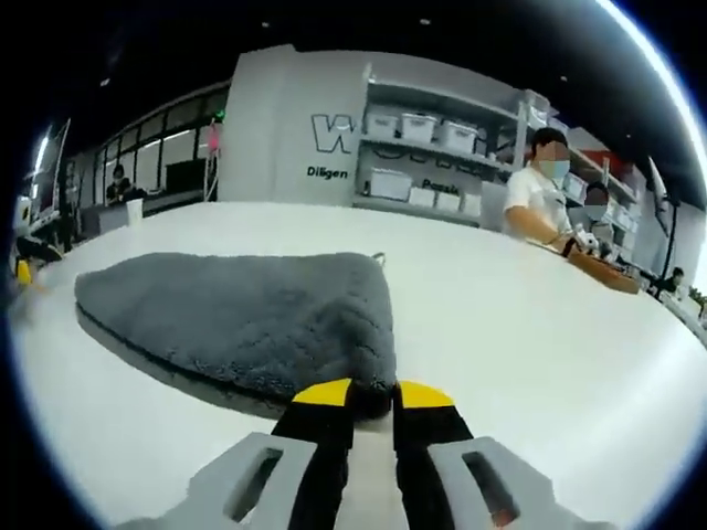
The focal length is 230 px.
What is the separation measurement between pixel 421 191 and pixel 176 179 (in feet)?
11.715

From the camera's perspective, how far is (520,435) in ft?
0.337

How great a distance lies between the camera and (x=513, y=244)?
0.758 meters

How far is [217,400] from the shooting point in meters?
0.108

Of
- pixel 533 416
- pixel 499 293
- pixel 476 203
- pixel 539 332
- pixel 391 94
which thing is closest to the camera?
pixel 533 416

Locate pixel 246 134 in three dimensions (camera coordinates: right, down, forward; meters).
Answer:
(-1.366, -1.605, 2.055)

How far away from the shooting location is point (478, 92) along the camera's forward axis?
1940 millimetres

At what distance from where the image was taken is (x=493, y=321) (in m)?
0.239

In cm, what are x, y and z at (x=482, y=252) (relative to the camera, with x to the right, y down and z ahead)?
(29.6, -5.7, 54.6)

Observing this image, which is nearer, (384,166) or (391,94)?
(391,94)

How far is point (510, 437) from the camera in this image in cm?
10.3

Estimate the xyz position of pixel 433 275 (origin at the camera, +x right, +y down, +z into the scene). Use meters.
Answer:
(0.104, 0.002, 0.352)

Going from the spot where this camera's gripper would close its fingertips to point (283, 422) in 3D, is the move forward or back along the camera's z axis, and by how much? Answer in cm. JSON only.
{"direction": "back", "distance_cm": 5.9}

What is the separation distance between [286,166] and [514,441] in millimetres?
2818

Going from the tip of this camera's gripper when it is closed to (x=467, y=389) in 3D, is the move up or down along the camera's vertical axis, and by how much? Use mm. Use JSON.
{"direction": "down", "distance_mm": 30}

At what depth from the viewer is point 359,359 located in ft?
0.391

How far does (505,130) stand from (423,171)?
1206 mm

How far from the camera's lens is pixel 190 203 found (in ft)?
6.627

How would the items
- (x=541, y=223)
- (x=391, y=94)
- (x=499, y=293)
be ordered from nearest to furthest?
(x=499, y=293) < (x=541, y=223) < (x=391, y=94)

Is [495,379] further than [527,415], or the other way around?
[495,379]

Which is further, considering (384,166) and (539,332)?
(384,166)

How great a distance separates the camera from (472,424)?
117 millimetres

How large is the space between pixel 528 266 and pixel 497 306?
0.330 metres

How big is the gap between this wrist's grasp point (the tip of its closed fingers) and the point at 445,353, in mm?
83

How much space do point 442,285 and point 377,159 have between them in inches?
94.51

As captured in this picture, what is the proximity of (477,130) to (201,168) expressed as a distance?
3.723 m

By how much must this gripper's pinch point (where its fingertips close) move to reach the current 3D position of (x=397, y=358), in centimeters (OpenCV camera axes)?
(1.3, 1.1, 4.9)
